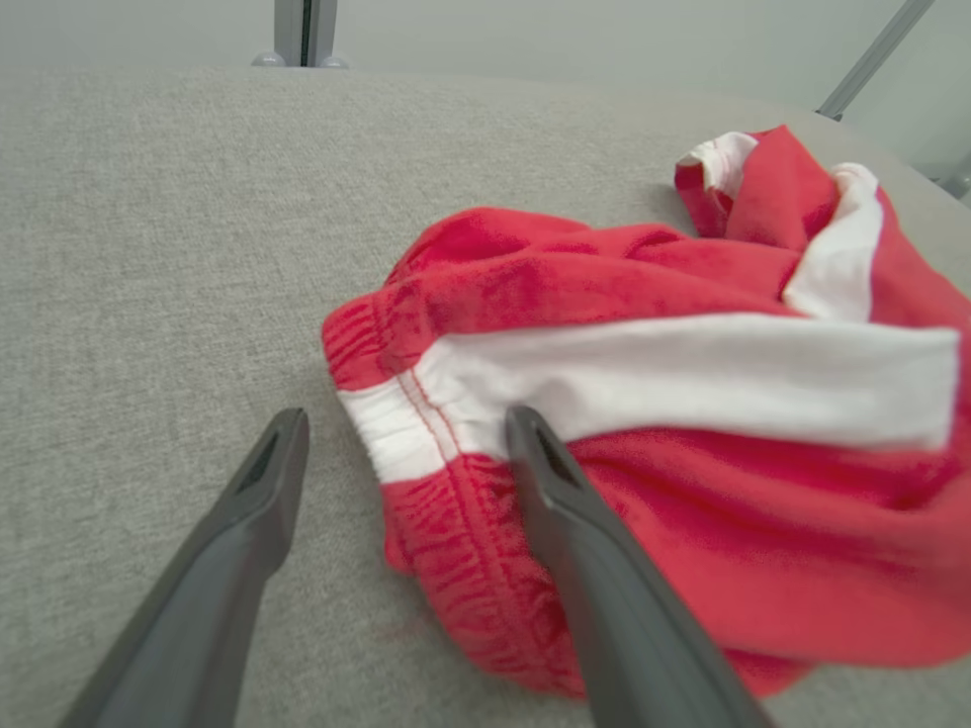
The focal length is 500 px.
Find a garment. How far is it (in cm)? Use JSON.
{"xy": [809, 421], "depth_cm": 9.3}
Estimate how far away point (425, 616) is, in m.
0.11
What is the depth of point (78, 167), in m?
0.17
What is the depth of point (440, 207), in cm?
19.5
